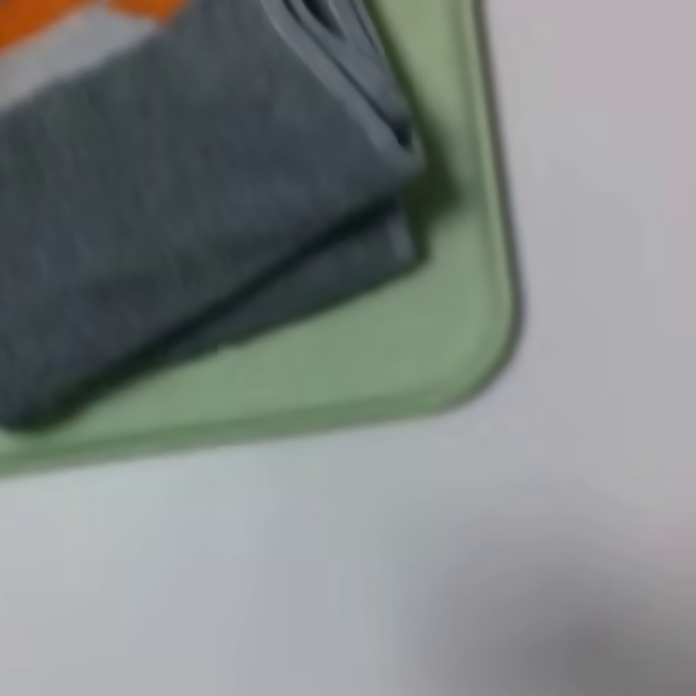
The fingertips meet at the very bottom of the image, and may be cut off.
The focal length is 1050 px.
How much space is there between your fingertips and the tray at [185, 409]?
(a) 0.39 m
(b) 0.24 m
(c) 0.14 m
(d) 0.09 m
b
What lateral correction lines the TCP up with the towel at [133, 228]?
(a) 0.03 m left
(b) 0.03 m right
a
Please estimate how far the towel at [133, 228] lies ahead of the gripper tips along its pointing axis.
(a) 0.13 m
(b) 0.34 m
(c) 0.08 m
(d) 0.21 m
d
